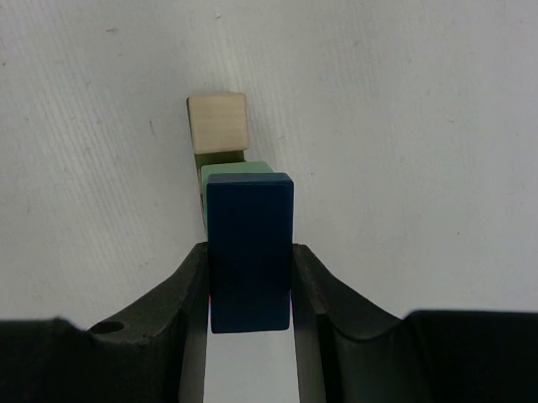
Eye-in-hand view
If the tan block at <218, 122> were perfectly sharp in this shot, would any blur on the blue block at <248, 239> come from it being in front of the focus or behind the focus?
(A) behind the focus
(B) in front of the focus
(B)
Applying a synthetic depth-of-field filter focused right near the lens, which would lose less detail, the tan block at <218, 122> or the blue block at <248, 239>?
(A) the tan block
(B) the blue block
(B)
